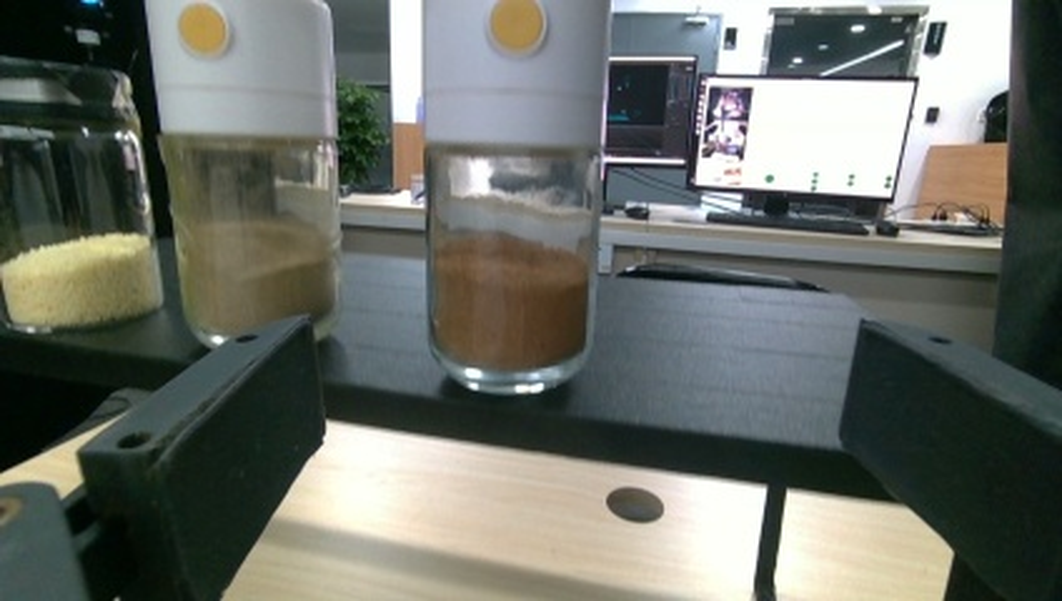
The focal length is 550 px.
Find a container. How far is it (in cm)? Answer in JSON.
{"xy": [78, 251], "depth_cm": 22.2}
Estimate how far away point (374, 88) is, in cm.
483.9
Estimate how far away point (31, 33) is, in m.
1.185
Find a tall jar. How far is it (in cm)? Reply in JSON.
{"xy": [514, 51], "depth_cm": 14.6}
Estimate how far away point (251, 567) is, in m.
0.389
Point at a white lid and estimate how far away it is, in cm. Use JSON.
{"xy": [241, 51], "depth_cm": 17.2}
